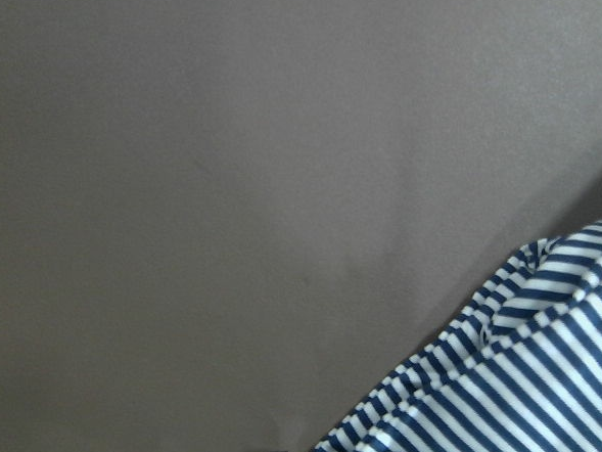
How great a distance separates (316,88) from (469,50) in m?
0.057

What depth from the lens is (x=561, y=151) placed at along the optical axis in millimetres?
172

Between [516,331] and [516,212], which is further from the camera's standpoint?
[516,212]

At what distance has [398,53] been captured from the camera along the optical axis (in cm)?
16.7

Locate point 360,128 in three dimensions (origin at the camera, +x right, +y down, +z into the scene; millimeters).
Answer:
(21, -34, 166)

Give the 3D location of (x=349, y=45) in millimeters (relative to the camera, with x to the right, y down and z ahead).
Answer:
(17, -63, 165)

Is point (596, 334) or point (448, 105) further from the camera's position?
point (448, 105)

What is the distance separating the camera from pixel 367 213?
165mm

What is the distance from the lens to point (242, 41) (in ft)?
0.533

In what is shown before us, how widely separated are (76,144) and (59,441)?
0.097 m

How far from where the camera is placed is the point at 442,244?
0.550 feet

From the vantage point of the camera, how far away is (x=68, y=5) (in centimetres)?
15.8

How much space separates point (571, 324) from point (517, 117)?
0.075 metres

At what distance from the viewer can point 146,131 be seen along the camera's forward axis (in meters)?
0.159

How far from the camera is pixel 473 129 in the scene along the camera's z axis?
0.169 m

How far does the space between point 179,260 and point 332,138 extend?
2.63 inches

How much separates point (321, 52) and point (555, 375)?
0.128m

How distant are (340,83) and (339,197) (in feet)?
0.131

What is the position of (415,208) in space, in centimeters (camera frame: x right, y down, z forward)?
(4.0, -0.6, 16.7)

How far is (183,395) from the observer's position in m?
0.159
